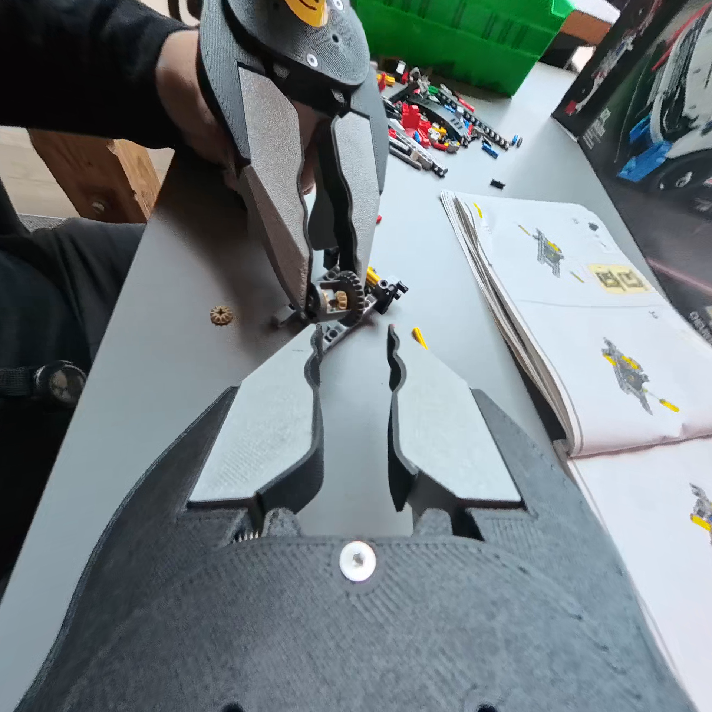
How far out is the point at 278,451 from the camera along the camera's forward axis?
73mm

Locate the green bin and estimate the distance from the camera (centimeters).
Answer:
[462, 35], 40.4 centimeters

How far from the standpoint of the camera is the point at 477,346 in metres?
0.222

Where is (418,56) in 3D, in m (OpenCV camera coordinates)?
(0.089, -0.428, 0.427)

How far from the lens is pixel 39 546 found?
12.3 centimetres

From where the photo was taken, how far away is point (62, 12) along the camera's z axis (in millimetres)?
169

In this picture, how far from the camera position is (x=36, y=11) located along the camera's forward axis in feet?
0.552

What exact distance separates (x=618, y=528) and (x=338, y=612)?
213 mm

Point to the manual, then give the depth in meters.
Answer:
(577,308), 0.259 meters

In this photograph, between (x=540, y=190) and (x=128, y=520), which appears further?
(x=540, y=190)

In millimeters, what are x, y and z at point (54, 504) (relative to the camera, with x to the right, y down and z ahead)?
(-131, 64, 130)

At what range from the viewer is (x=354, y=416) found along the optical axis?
17.7 centimetres

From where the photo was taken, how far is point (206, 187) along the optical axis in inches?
9.33

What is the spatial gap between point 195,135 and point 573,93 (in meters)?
0.544

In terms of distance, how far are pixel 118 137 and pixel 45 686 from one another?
298mm

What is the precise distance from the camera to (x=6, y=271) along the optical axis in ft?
0.655

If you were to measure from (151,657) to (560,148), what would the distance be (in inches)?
23.45

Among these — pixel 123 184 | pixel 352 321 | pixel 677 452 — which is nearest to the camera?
pixel 352 321
